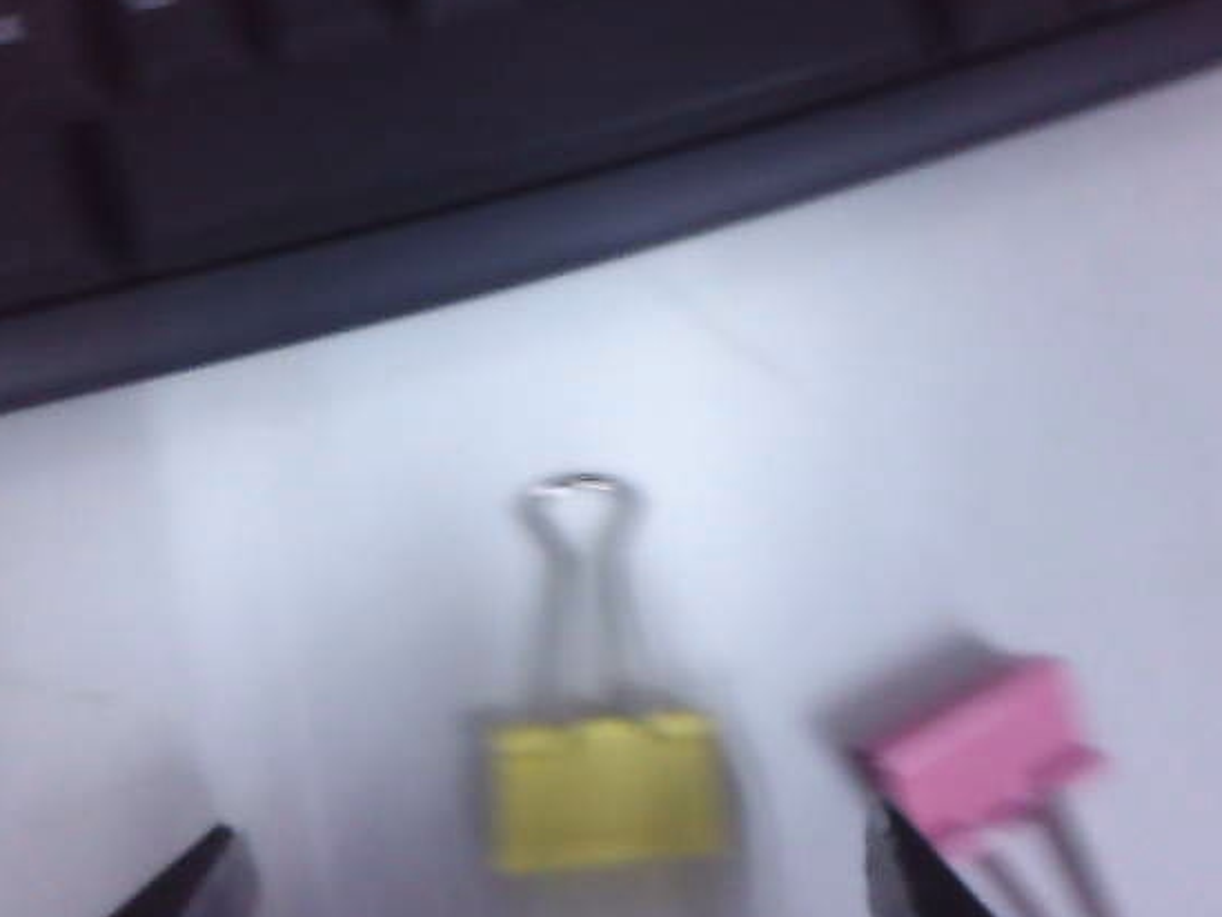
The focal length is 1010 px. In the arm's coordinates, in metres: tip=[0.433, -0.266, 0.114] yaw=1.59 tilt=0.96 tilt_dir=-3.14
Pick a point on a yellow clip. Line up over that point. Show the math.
Yellow clip: pixel (602, 791)
Where the gripper would land: (563, 856)
Error right in the picture ≈ 0.004 m
Error up in the picture ≈ 0.007 m
Picture right, in the arm's axes = (cos(yaw), sin(yaw)) = (cos(1.59), sin(1.59)) = (-0.019, 1.000)
Picture up, in the arm's axes = (-sin(yaw), cos(yaw)) = (-1.000, -0.019)
Move = error right * picture right + error up * picture up = 0.004 * (-0.019, 1.000) + 0.007 * (-1.000, -0.019) = (-0.007, 0.004) m
New position = tip + move = (0.433, -0.266) + (-0.007, 0.004) = (0.426, -0.262) m
Length of the move = sqrt((-0.007)^2 + 0.004^2) = 0.008 m
Lined up already (within 0.02 m)? 0.008 < 0.02, so yes
